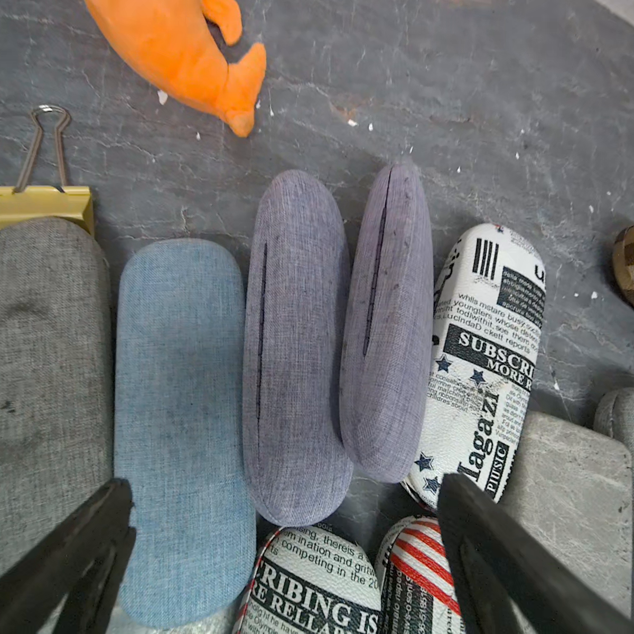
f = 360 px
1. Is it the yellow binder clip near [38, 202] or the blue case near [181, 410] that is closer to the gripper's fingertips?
blue case
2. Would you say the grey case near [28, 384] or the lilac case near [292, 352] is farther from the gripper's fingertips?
grey case
